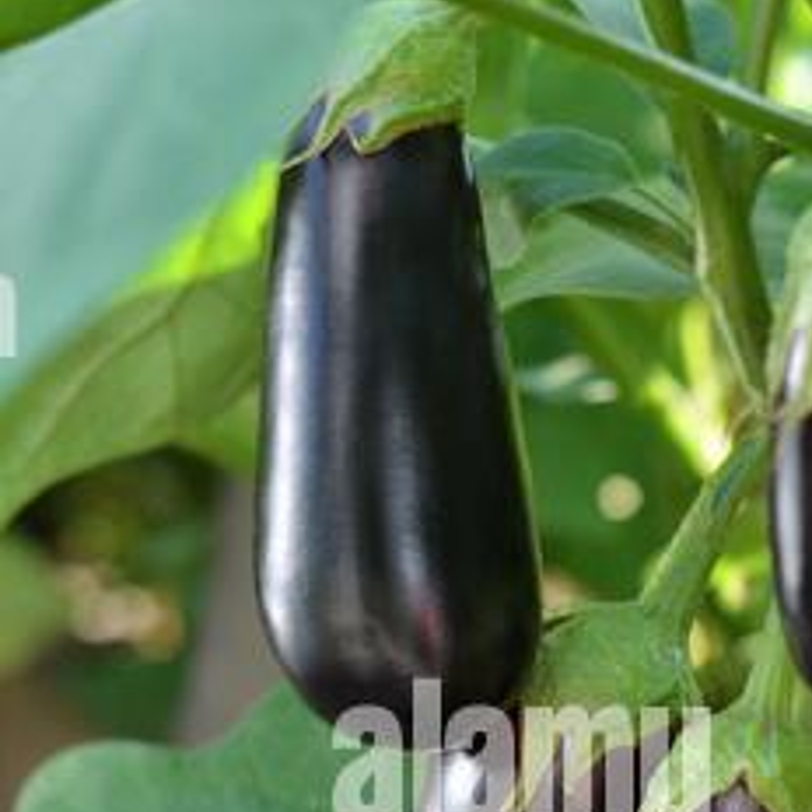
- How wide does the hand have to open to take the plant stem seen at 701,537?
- Approx. 1.1 cm.
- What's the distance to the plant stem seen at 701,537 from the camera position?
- Approx. 105.7 cm.
